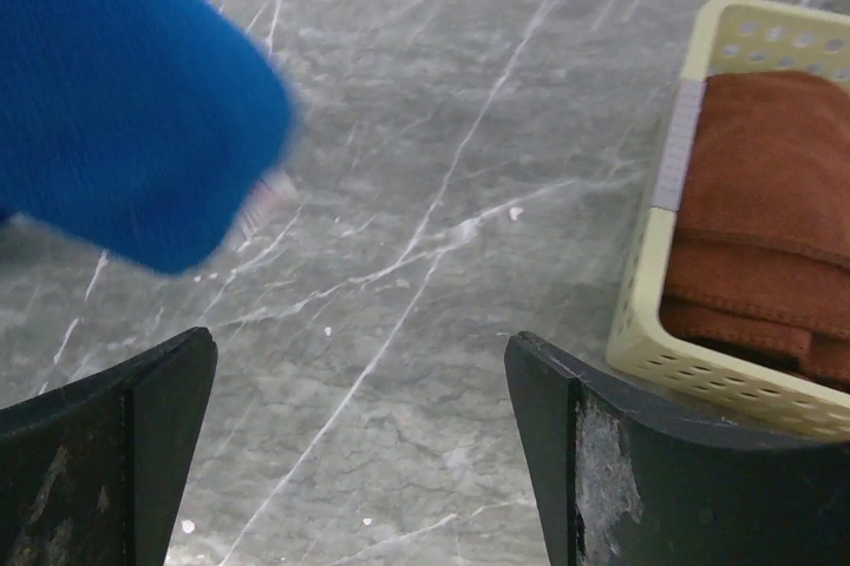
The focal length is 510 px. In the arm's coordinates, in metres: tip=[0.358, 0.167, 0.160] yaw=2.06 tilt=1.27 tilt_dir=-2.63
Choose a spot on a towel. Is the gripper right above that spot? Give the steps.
Towel: at (767, 291)
Going straight down, the gripper lands at: (389, 418)
Offset right in the image ≈ 0.183 m
Offset up in the image ≈ 0.048 m
Image right, in the arm's axes = (cos(yaw), sin(yaw)) = (cos(2.06), sin(2.06)) = (-0.470, 0.883)
Image up, in the arm's axes = (-sin(yaw), cos(yaw)) = (-0.883, -0.470)
Move = offset right · image right + offset up · image up = 0.183 · (-0.470, 0.883) + 0.048 · (-0.883, -0.470) = (-0.128, 0.139) m
Goal = tip + move = (0.358, 0.167) + (-0.128, 0.139) = (0.230, 0.306) m
Distance to move = √((-0.128)² + 0.139²) = 0.189 m
Lined up (within 0.02 m)? 0.189 ≥ 0.02, so no
